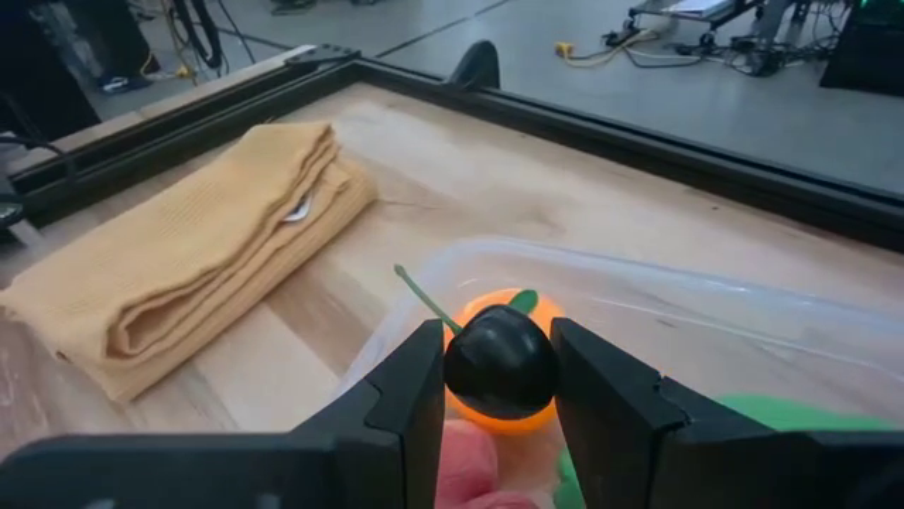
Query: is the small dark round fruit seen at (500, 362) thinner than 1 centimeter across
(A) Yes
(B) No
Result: (B)
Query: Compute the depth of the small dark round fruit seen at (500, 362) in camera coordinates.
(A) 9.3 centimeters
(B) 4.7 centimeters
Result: (A)
